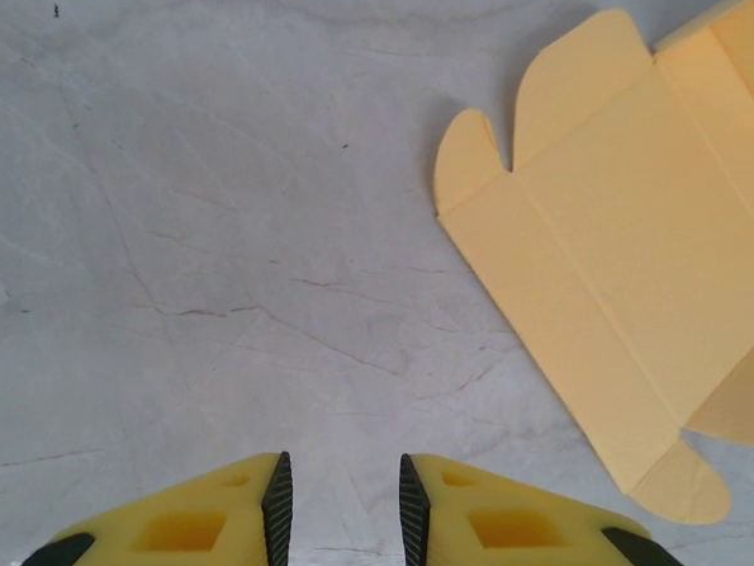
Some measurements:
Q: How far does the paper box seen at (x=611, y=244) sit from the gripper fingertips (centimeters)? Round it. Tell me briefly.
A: 19 cm in a straight line.
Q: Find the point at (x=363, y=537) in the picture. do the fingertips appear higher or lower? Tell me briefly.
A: In the picture, the fingertips appear higher than the point at (x=363, y=537).
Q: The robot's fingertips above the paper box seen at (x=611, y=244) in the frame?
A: No.
